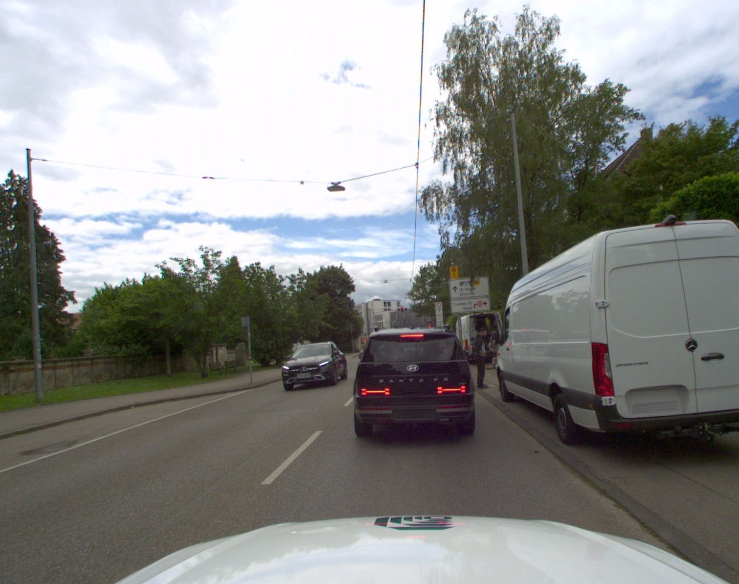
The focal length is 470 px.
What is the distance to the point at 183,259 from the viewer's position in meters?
23.6

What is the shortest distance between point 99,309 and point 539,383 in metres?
31.3

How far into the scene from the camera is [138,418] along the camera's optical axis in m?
12.3

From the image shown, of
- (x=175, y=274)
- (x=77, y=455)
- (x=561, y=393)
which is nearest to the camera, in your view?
(x=561, y=393)

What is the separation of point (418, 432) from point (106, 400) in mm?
13353

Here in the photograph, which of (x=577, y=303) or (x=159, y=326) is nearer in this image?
(x=577, y=303)

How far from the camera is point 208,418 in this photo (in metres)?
10.8

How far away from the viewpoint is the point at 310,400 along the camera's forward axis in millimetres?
12658

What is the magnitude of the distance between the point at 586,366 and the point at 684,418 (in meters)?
1.09

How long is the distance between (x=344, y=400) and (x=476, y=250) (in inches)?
540

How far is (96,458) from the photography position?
7.47 meters

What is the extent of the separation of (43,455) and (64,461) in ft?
4.20

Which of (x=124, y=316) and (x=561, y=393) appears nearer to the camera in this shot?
(x=561, y=393)

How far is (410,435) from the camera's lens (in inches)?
262

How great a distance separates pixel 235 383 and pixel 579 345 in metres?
18.7

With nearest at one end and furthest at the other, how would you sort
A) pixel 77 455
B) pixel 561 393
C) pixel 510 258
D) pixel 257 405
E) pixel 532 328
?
pixel 561 393
pixel 532 328
pixel 77 455
pixel 257 405
pixel 510 258

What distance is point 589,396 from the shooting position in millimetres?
5118

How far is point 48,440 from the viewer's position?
9870mm

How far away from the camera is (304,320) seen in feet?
122

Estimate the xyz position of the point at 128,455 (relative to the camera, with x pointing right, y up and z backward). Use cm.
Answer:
(-363, -247, -734)

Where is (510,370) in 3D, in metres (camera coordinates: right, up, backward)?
(2.91, -1.58, -9.36)

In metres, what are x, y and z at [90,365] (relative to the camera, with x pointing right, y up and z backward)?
(-13.65, -3.66, -24.47)

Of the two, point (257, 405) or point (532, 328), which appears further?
point (257, 405)
